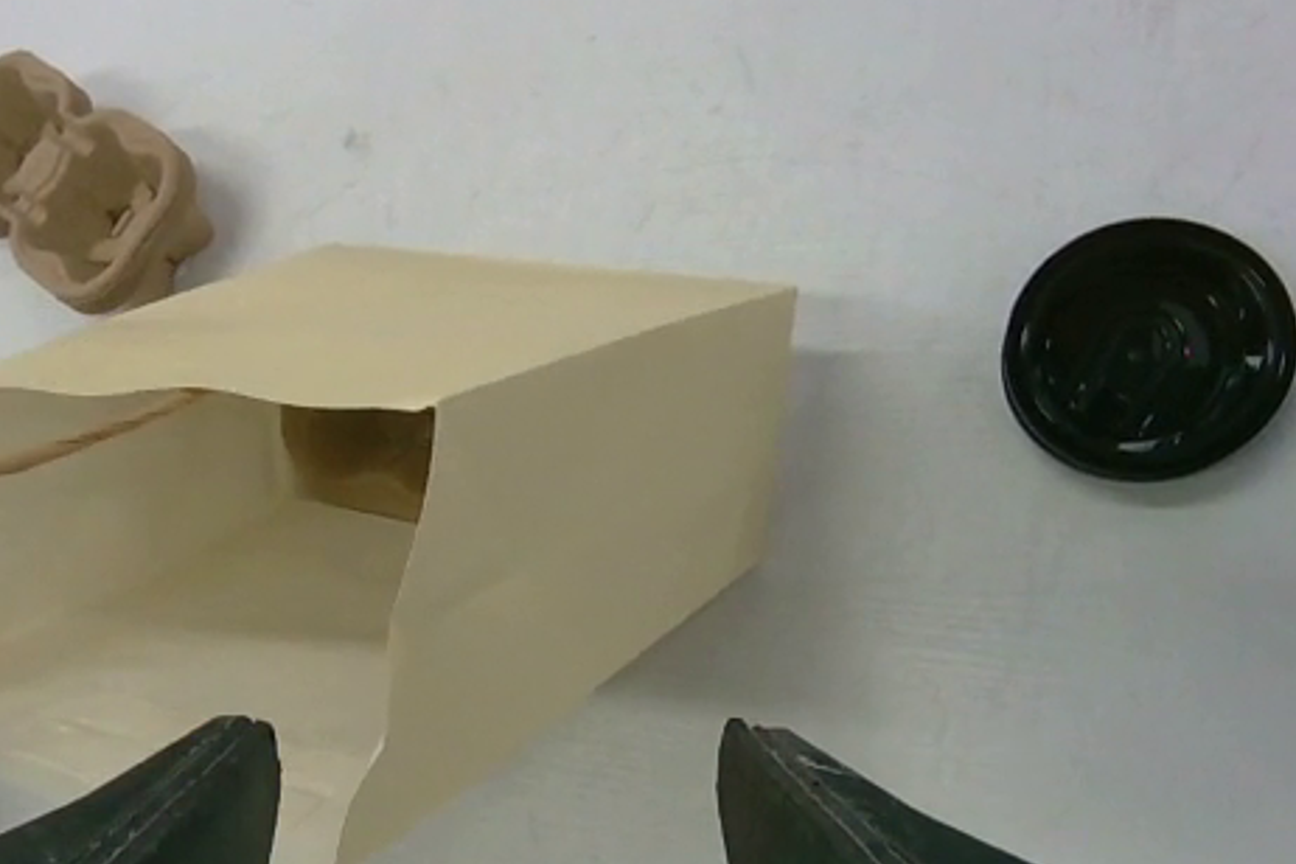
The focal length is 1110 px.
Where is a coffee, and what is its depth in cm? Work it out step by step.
Location: (1148, 343)
Edge pixels: (1151, 220), (1151, 481)
Apparent size = 481 - 220 = 261 px
Actual size ≈ 8.9 cm
Depth = focal length × actual size / apparent size = 1110 × 8.9 / 261 = 37.9 cm
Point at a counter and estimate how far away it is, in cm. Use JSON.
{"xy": [955, 35], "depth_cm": 46.8}
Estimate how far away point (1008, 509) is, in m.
0.412
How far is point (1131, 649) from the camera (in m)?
0.384
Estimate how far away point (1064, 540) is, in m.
0.401
